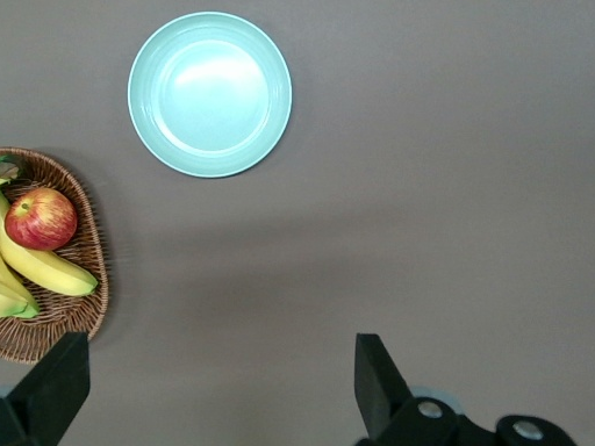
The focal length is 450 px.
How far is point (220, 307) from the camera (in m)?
0.597
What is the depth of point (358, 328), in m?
0.597
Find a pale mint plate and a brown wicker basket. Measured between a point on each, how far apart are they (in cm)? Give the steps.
Pale mint plate: pixel (208, 86), depth ~ 56.0 cm
Brown wicker basket: pixel (18, 340), depth ~ 59.2 cm
Offset across the image ~ 41.8 cm
Depth offset = 59.2 - 56.0 = 3.2 cm
Straight-line distance = sqrt(offset across the image**2 + depth offset**2) = sqrt(41.8**2 + 3.2**2) = 41.9 cm
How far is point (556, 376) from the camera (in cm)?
59.9
